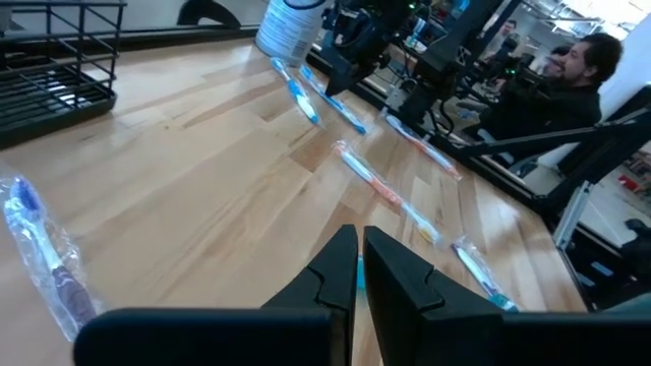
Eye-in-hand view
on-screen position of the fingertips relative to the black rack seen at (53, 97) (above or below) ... below
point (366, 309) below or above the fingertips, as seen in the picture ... below
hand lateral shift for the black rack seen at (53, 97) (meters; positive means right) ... -0.24
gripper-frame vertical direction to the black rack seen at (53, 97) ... up
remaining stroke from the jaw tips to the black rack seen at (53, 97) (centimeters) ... 19
